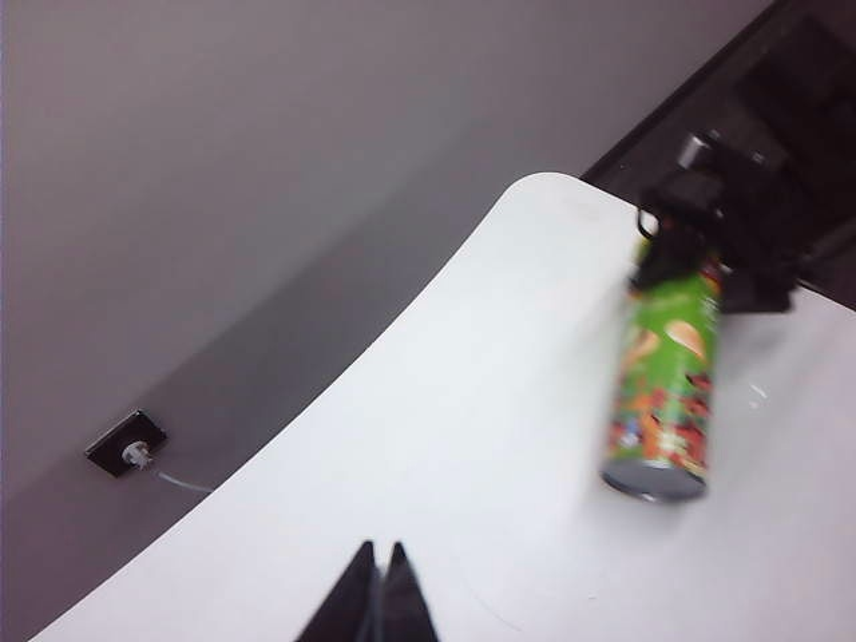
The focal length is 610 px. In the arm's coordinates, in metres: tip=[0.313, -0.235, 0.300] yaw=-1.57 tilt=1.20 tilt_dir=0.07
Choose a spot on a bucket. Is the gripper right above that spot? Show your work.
Bucket: pixel (662, 388)
Going straight down, the gripper lands: below the image
Gap right in the image ≈ 0.115 m
Gap up in the image ≈ 0.199 m
Image right, in the arm's axes = (cos(yaw), sin(yaw)) = (cos(-1.57), sin(-1.57)) = (0.001, -1.000)
Image up, in the arm's axes = (-sin(yaw), cos(yaw)) = (1.000, 0.001)
Move = gap right · image right + gap up · image up = 0.115 · (0.001, -1.000) + 0.199 · (1.000, 0.001) = (0.199, -0.115) m
New position = tip + move = (0.313, -0.235) + (0.199, -0.115) = (0.512, -0.350) m
Distance to move = √(0.199² + (-0.115)²) = 0.230 m
Lined up (within 0.02 m)? 0.230 ≥ 0.02, so no
